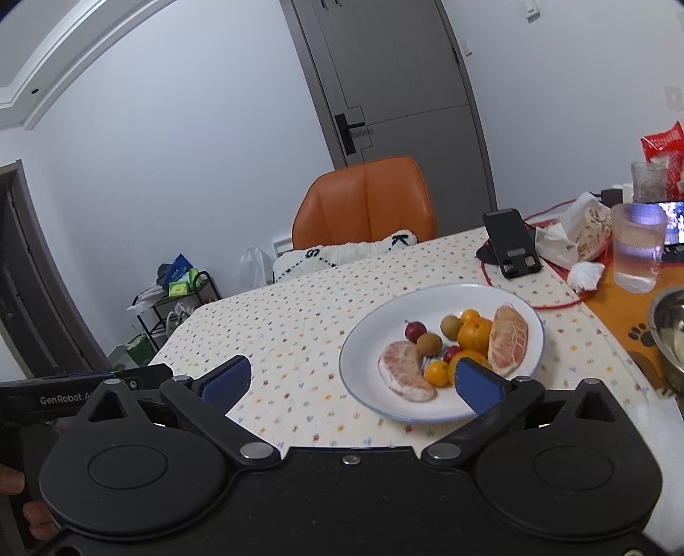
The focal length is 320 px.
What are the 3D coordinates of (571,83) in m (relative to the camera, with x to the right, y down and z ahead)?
(0.696, -0.633, 0.682)

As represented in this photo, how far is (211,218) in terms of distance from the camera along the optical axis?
184.2 centimetres

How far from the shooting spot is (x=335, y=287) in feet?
1.857

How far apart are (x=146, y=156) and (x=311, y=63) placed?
1.199 meters

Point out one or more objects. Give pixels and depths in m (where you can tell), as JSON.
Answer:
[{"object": "phone stand", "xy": [511, 242], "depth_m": 0.436}, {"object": "white plate", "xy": [367, 342], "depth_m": 0.354}, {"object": "metal bowl", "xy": [667, 329]}]

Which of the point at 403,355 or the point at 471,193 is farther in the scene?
the point at 471,193

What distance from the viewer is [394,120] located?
5.198ft

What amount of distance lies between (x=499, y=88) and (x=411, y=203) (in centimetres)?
95.7

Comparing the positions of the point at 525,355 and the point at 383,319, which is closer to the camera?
the point at 525,355

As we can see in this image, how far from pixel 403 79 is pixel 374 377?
1.698 metres

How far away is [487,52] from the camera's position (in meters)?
1.111

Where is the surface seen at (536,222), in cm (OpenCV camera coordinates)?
(37.6, -12.3, 56.5)

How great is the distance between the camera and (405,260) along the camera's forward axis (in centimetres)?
58.8

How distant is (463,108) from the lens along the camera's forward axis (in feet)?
5.039

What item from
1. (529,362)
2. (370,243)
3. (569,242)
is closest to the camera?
(529,362)

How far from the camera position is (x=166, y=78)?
1.439 metres

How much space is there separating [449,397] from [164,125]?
6.962 ft

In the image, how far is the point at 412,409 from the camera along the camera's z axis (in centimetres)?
26.3
